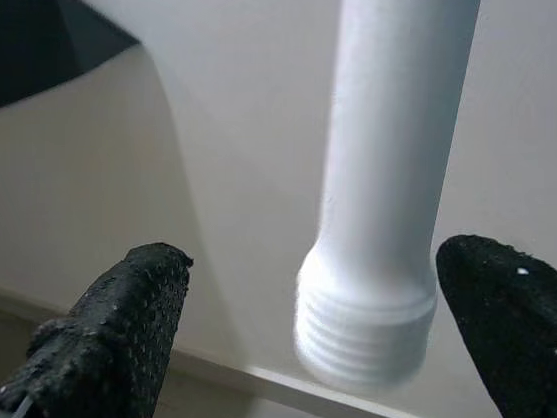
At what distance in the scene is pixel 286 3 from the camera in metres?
0.383

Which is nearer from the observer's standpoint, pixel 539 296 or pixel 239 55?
pixel 539 296

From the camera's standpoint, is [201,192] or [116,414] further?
[201,192]

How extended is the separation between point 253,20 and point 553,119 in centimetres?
30.2

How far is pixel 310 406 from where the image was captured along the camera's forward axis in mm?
801

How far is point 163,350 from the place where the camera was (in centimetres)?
8.1

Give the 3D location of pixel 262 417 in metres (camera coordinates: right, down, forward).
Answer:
(-0.032, 0.421, 0.798)

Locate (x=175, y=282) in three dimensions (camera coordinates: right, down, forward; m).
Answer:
(-0.023, 0.016, 0.090)

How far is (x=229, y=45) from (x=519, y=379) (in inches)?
16.52

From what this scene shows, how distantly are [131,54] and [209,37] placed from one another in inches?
4.03

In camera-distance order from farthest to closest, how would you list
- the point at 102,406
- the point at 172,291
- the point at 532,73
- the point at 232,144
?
the point at 232,144
the point at 532,73
the point at 172,291
the point at 102,406

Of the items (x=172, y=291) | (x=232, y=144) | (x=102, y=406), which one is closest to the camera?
(x=102, y=406)

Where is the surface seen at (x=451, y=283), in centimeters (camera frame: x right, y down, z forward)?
(4.0, 1.7, 9.2)

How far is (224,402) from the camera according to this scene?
816mm

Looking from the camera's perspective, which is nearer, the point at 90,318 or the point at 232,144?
the point at 90,318

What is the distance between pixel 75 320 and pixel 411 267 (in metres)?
0.068

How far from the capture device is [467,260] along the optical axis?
87 mm

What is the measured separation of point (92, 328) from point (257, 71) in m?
0.404

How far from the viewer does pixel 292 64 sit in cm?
41.4

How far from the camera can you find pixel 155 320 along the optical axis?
75 millimetres

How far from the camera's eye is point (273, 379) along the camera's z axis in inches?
31.28

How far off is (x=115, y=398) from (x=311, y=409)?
839mm

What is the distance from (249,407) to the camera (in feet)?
2.660
